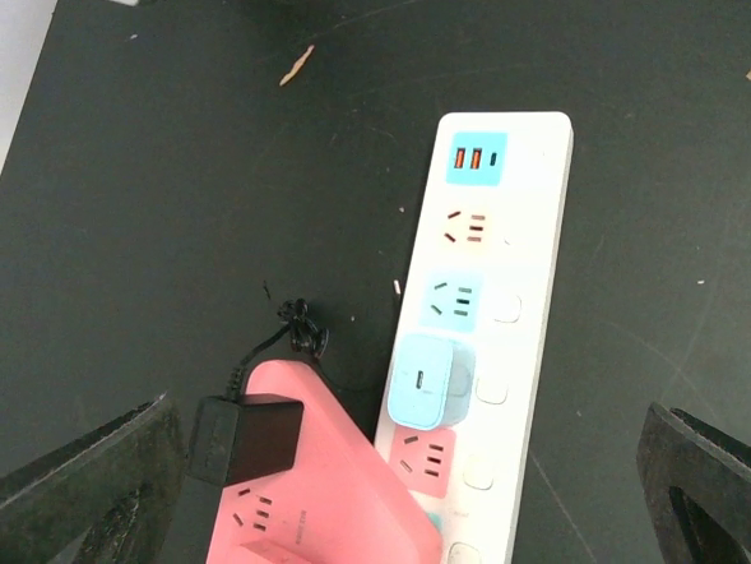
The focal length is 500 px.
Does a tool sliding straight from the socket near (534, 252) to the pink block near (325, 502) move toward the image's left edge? yes
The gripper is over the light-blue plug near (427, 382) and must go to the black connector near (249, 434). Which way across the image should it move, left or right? left
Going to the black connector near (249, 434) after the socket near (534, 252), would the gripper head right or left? left
